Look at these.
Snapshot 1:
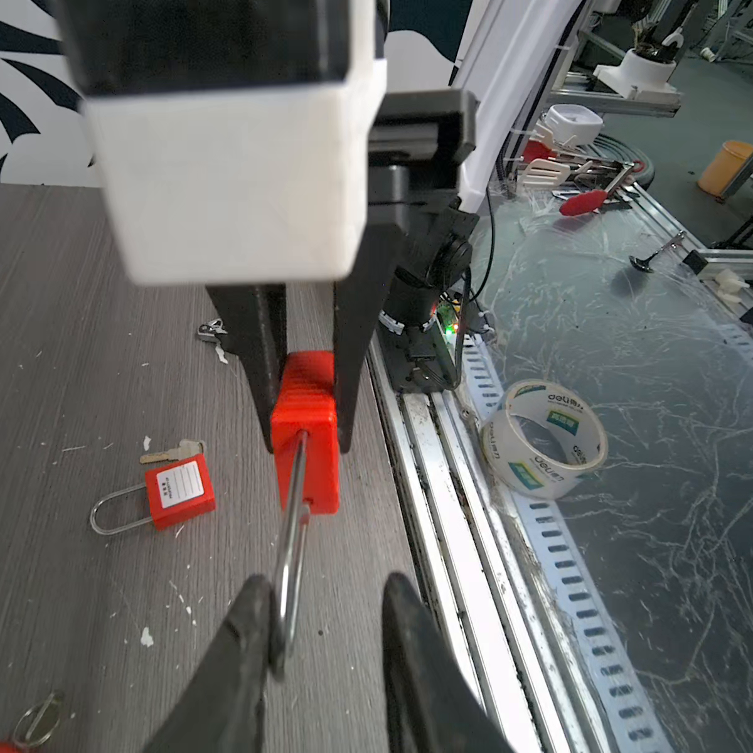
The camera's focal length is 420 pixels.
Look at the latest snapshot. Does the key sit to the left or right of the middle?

Left

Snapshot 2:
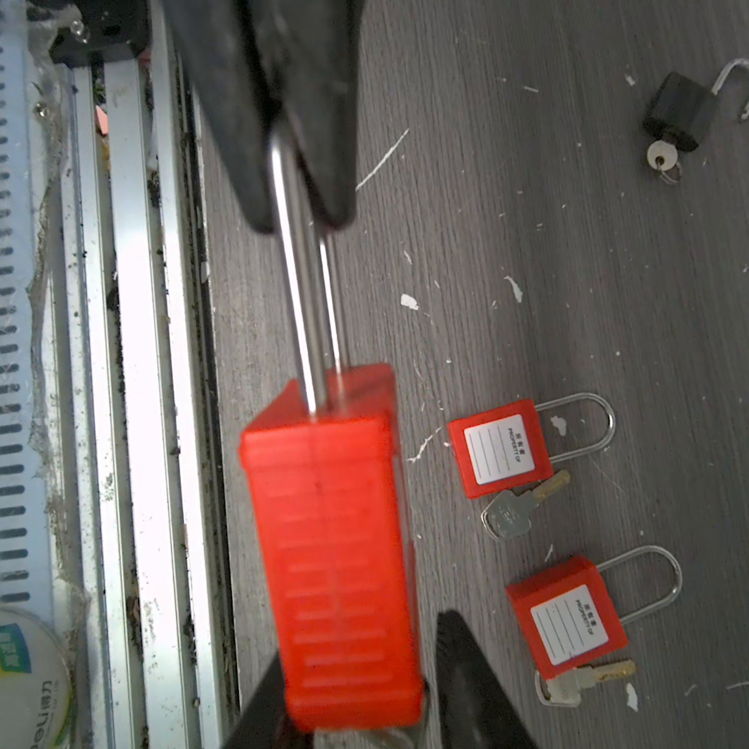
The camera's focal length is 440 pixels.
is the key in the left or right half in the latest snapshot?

Right

